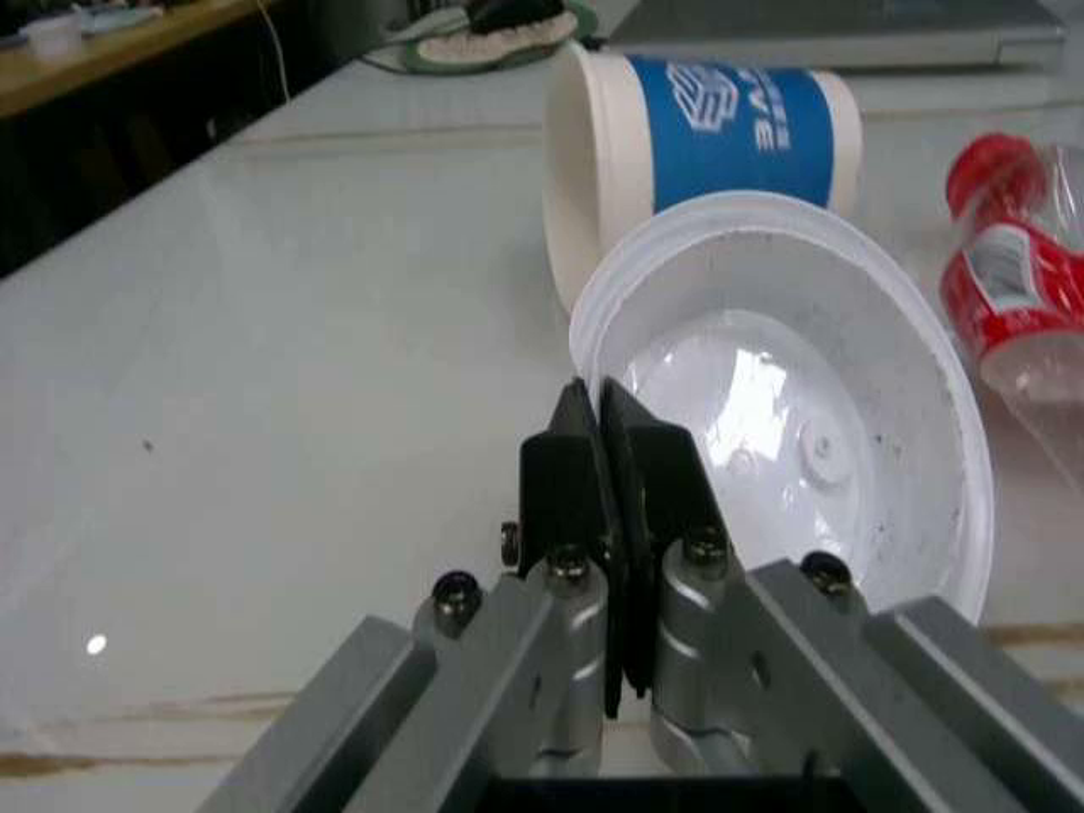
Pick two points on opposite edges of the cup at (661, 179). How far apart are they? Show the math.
True span: about 13.1 cm
Edge pixels: (548, 177), (856, 183)
Span in the image = sqrt((856 - 548)^2 + (183 - 177)^2) = 308 px
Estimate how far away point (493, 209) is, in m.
0.33
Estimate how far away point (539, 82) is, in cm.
47.2
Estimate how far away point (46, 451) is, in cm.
23.6
